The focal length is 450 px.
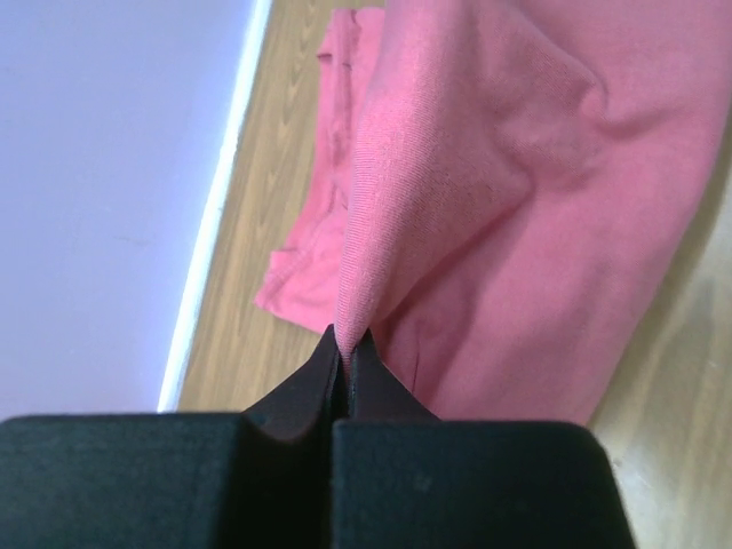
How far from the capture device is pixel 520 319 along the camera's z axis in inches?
6.84

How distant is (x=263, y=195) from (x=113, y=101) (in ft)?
0.478

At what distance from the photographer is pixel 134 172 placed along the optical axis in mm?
402

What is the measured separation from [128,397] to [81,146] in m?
0.243

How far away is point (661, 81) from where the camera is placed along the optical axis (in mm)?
168

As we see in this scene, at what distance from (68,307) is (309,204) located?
0.774 ft

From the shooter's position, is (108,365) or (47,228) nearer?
(47,228)

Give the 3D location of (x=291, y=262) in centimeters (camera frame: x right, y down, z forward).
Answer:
(-6.0, -1.3, 34.4)

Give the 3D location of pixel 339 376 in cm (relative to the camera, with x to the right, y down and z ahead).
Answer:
(-0.7, 2.2, 10.1)

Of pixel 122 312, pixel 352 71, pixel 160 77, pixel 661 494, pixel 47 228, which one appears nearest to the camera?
pixel 661 494

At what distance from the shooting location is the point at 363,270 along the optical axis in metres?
0.121

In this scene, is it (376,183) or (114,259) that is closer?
(376,183)

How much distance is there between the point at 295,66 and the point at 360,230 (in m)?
0.327

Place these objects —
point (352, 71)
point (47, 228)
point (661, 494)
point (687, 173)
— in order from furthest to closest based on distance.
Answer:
point (47, 228) → point (352, 71) → point (661, 494) → point (687, 173)

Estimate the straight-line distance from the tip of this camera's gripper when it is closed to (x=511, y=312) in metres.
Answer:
0.067

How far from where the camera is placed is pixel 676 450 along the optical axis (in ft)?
0.648

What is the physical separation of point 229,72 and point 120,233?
19.0 cm

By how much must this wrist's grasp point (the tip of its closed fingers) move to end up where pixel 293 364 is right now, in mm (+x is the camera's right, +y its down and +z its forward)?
(-53, 48, 204)

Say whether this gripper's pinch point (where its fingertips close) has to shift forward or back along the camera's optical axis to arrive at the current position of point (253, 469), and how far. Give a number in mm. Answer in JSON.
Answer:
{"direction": "back", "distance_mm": 108}

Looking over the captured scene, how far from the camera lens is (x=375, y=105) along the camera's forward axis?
0.131 m

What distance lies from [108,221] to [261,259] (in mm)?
142

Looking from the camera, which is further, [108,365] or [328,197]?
[108,365]

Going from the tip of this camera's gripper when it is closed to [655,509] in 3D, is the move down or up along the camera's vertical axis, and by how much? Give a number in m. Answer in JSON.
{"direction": "down", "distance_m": 0.085}

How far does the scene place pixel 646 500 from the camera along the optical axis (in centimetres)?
20.2

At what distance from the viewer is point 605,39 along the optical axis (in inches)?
6.86

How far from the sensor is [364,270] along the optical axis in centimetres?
12.1

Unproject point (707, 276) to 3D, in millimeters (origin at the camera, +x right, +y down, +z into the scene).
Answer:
(150, -2, 196)
